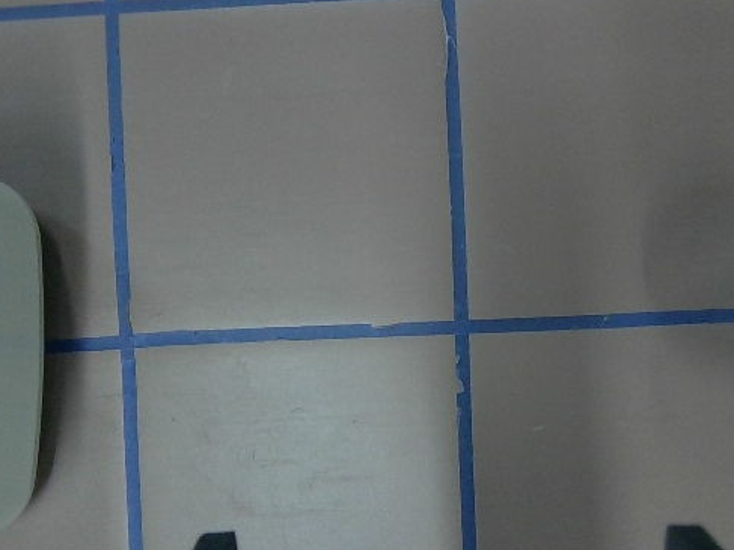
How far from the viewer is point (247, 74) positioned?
1.667ft

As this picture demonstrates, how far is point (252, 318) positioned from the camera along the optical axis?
506 millimetres

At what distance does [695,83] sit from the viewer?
48.6 cm

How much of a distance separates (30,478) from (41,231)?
0.176 m

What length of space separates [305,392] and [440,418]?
99 millimetres

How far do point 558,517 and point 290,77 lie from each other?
36.8 cm

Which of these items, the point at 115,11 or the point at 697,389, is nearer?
the point at 697,389

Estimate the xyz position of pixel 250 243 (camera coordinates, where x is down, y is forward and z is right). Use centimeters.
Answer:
(-2.3, 50.7, -8.3)

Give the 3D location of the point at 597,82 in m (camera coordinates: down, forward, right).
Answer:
(-0.136, 0.491, 0.162)

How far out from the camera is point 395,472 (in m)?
0.497

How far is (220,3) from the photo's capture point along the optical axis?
510 mm

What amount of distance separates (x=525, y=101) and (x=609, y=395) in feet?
0.711

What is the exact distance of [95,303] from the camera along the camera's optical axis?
0.514 meters

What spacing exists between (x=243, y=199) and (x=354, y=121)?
0.098 meters

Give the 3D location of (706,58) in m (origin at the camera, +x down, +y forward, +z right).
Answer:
(-0.152, 0.486, 0.238)

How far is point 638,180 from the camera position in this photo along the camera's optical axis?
0.488m

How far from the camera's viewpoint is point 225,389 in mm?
507

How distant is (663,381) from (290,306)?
0.889ft

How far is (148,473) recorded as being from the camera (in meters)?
0.510
